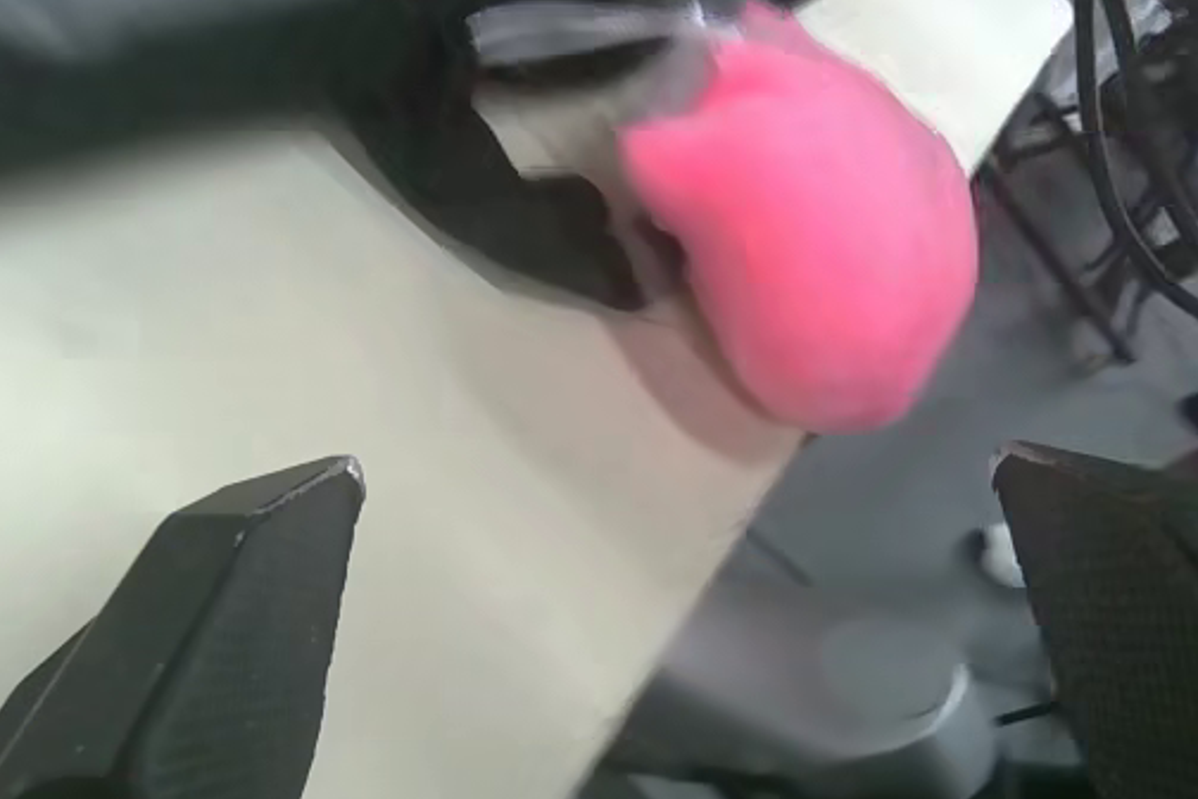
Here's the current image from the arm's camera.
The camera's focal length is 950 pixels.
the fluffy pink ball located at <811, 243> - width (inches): 3.0
